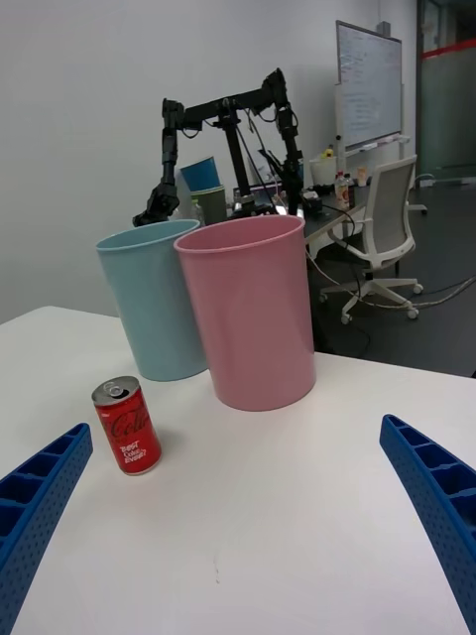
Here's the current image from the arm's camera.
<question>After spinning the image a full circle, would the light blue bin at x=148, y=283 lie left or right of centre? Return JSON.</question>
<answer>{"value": "left"}</answer>
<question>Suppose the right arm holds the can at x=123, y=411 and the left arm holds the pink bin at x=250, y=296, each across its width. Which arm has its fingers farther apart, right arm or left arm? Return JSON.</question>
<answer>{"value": "left arm"}</answer>
